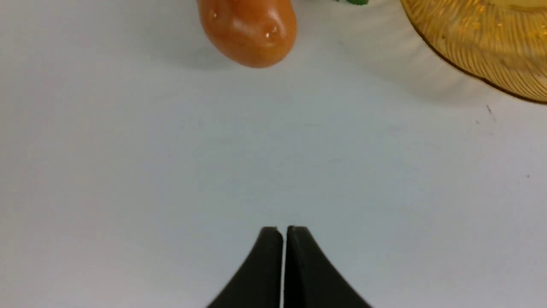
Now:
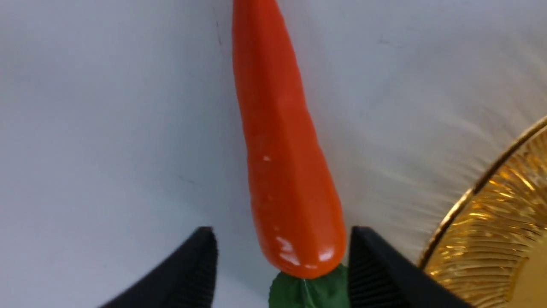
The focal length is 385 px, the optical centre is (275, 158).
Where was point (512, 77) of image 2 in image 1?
out of view
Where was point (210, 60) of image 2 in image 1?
out of view
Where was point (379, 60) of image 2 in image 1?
out of view
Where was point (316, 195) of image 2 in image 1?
out of view
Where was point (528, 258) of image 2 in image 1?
out of view
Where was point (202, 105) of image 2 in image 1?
out of view
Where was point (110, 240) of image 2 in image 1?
out of view
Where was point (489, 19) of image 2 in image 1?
out of view
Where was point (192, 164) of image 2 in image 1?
out of view
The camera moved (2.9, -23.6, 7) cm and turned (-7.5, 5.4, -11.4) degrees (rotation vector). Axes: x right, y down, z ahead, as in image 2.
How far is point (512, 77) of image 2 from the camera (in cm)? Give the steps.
In image 1: out of view, so can't triangulate
Depth ≈ 20.0 cm
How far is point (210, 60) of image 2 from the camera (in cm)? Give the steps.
In image 1: out of view, so can't triangulate
Depth ≈ 19.6 cm
